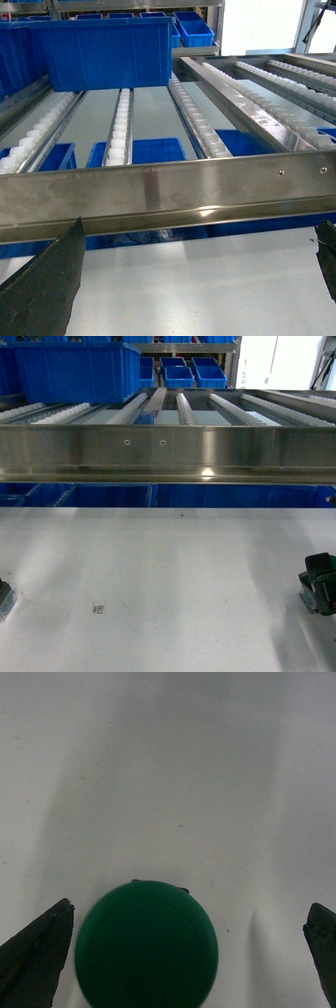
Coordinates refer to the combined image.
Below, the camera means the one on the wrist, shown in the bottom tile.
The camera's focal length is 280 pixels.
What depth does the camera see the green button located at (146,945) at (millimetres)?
About 75mm.
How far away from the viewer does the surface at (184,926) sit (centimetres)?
About 7.6cm.
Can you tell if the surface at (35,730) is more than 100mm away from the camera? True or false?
True.
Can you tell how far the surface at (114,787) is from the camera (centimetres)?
About 16.1cm.
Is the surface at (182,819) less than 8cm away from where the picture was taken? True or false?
False.
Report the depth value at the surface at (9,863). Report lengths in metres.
About 0.149m.
